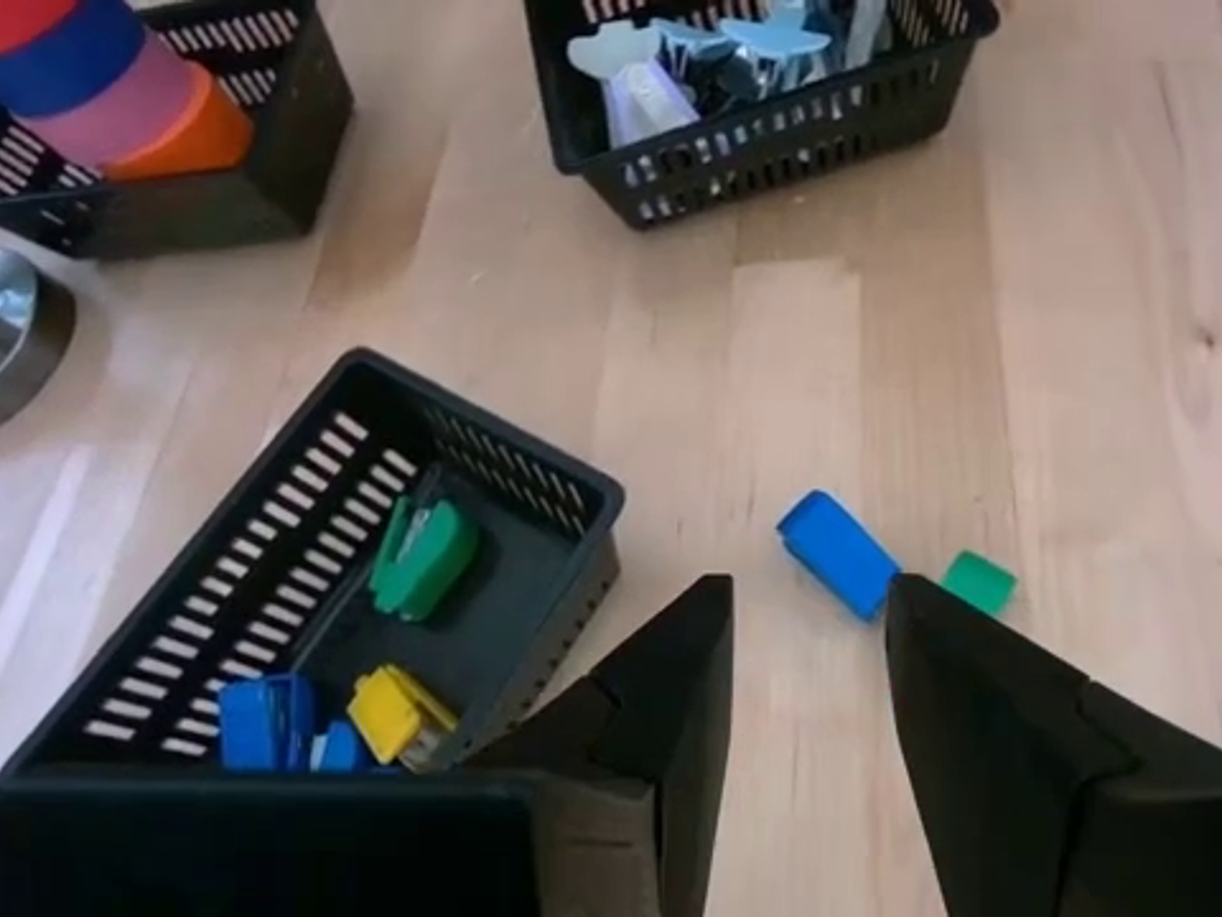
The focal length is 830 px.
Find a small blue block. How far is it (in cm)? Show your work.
Pixel: (833, 546)
Edge pixels: (817, 578), (864, 532)
Size in the image = sqrt((864 - 817)^2 + (578 - 532)^2) = 66 px
Real size ≈ 1.9 cm
Distance from the camera = focal length * real size / size in the image = 830 * 1.9 / 66 = 23.9 cm
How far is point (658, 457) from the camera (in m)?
0.287
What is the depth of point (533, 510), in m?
0.278
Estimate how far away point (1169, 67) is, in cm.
31.6
